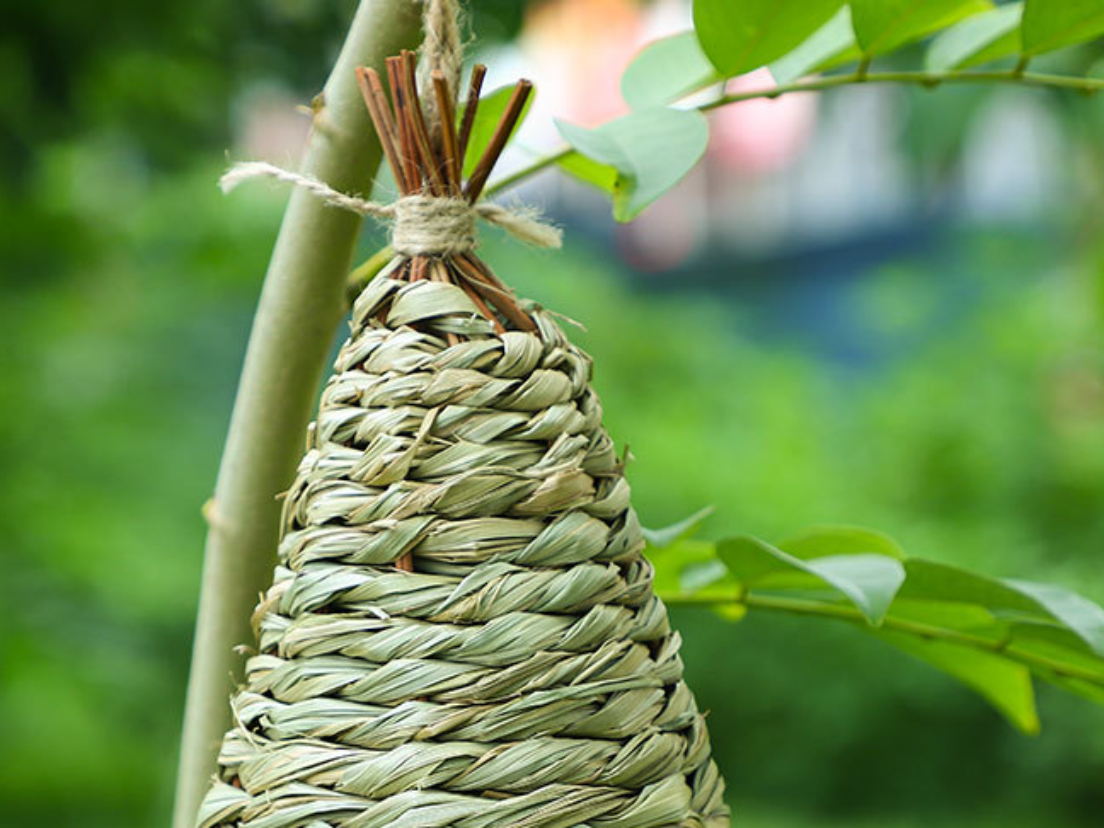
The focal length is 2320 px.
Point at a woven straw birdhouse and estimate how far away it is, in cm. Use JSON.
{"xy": [454, 816], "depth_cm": 41.9}
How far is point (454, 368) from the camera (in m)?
0.431
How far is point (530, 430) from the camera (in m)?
0.433
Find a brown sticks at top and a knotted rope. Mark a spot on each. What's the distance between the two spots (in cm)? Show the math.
Brown sticks at top: at (442, 167), depth ≈ 43.9 cm
Knotted rope: at (414, 212), depth ≈ 43.8 cm
Gap across the image ≈ 1.0 cm
Depth gap = 43.9 − 43.8 = 0.1 cm
Straight-line distance = √(gap across the image² + depth gap²) = √(1.0² + 0.1²) = 1.0 cm
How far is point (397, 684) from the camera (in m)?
0.425
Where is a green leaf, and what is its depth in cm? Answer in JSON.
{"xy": [1009, 598], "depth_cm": 49.7}
